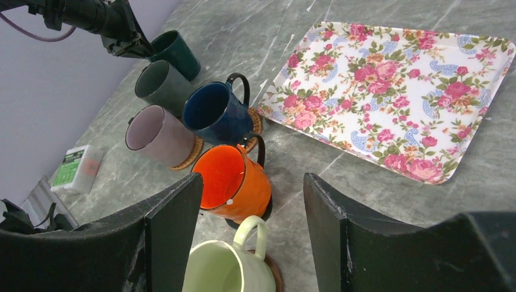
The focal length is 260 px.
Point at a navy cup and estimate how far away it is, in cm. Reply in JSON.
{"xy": [219, 126], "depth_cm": 38.6}
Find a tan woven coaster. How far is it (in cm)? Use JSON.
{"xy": [255, 117], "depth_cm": 46.2}
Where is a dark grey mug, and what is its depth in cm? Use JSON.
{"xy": [163, 88], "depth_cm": 48.2}
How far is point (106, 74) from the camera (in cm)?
76.1
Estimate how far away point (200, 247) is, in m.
0.288
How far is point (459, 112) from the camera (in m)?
0.319
